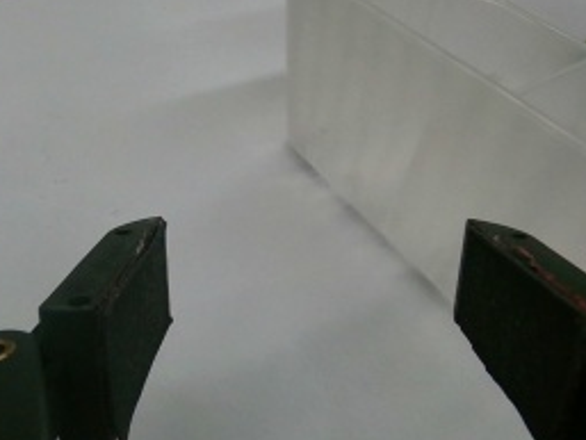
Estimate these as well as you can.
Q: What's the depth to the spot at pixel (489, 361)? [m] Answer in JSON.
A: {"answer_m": 0.10}
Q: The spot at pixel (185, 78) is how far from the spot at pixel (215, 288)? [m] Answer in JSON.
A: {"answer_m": 0.15}
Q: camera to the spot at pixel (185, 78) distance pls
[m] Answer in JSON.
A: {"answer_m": 0.28}
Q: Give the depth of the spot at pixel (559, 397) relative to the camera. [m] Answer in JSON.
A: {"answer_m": 0.08}
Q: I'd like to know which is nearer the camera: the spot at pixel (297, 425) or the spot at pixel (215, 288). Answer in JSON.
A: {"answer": "spot at pixel (297, 425)"}
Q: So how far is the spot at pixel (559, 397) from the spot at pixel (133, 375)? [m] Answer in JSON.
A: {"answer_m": 0.07}
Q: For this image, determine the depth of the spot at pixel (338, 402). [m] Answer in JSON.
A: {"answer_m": 0.16}
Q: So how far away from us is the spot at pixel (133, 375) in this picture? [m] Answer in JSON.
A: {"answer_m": 0.08}
